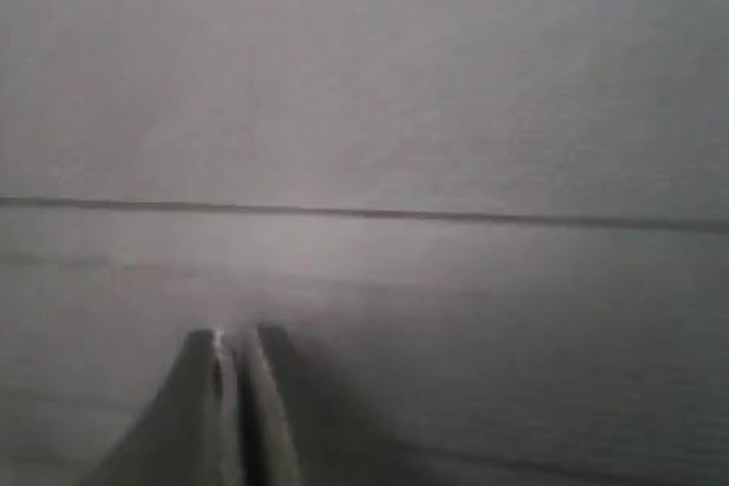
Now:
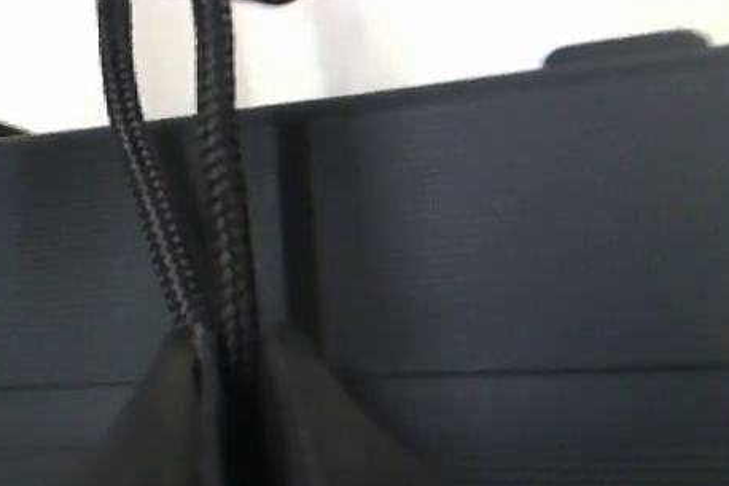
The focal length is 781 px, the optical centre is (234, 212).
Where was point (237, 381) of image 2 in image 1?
on the gripper
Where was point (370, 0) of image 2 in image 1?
out of view
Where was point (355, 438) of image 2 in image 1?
on the gripper
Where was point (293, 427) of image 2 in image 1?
on the gripper
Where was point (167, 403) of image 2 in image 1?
on the gripper
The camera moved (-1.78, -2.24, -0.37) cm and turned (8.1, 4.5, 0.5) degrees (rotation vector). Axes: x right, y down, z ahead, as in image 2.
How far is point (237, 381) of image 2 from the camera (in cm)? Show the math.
Match in image 1: it moves with the camera, so can't triangulate
Depth by eye ≈ 10.3 cm
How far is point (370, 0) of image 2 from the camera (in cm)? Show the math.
Match in image 1: out of view, so can't triangulate
Depth by eye ≈ 23.2 cm
